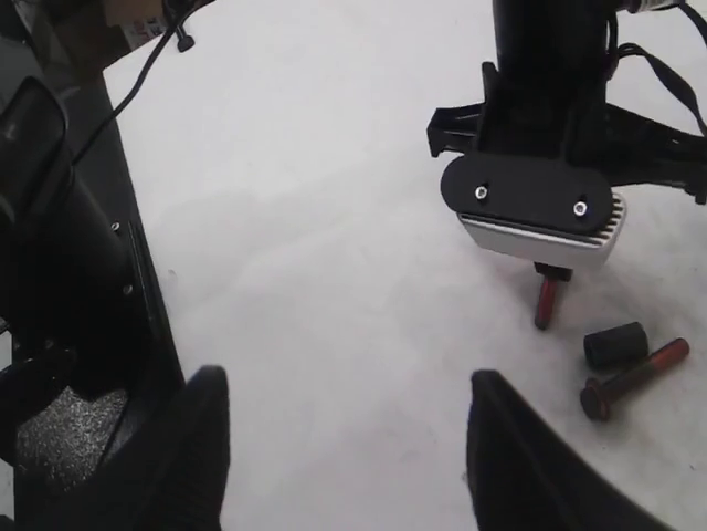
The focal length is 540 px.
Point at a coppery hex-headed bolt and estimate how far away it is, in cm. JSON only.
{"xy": [598, 395], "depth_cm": 29.4}
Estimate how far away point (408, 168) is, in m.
0.45
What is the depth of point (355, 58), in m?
0.57
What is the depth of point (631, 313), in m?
0.33
